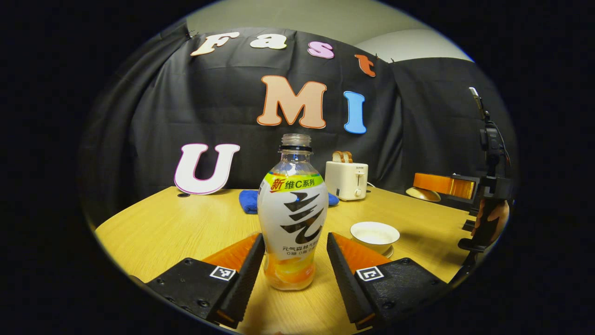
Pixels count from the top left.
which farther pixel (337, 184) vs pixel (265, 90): pixel (265, 90)
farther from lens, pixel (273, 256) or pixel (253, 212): pixel (253, 212)
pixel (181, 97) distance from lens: 51.8 cm
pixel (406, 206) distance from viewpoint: 46.4 cm
